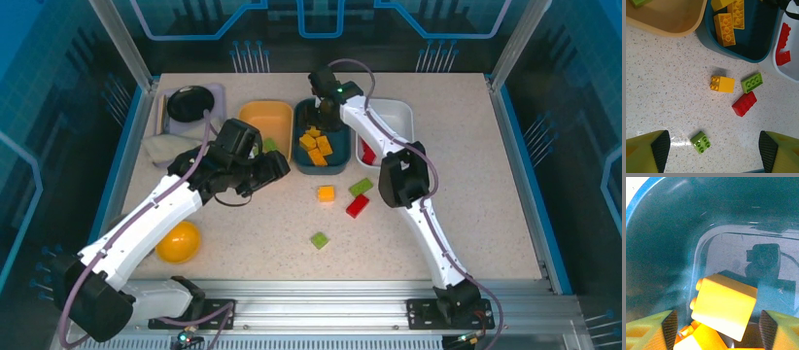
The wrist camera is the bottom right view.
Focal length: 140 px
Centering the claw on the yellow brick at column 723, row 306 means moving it 0.003 m to the right and 0.005 m up.
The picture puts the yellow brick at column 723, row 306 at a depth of 0.095 m.
